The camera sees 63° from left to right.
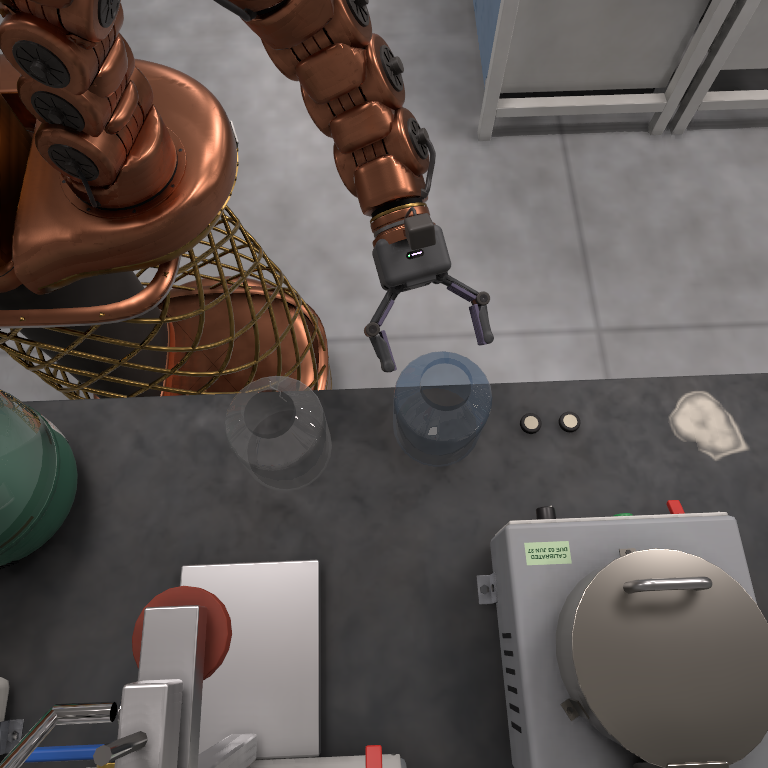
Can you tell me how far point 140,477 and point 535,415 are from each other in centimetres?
50.5

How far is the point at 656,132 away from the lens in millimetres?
2075

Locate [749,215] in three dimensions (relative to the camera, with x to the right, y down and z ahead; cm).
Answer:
(114.1, -52.6, 196.7)

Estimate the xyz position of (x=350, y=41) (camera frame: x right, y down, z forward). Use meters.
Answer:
(-0.030, -0.308, 0.566)

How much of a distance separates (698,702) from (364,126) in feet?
1.941

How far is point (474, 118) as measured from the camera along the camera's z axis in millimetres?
2118

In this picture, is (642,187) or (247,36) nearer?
(642,187)

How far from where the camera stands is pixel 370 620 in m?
0.723

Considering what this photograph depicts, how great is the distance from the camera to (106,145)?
0.785 meters

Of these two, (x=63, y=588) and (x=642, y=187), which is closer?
(x=63, y=588)

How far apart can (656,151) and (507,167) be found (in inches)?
19.55

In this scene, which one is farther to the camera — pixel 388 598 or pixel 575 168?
pixel 575 168

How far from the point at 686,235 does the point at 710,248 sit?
0.080 m

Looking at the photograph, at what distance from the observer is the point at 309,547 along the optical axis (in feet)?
2.474

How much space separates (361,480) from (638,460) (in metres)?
0.349

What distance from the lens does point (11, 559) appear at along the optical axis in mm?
699

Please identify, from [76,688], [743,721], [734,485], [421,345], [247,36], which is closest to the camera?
[743,721]

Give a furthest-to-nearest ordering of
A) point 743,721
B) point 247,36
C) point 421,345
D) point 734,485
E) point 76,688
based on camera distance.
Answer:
point 247,36
point 421,345
point 734,485
point 76,688
point 743,721

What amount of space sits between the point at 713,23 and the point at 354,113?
160.3cm

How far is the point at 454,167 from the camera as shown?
2042 millimetres

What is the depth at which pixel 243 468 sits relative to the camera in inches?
31.13

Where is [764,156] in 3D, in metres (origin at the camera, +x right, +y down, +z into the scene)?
(1.240, -0.742, 2.053)

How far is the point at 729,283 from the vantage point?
1.876 meters
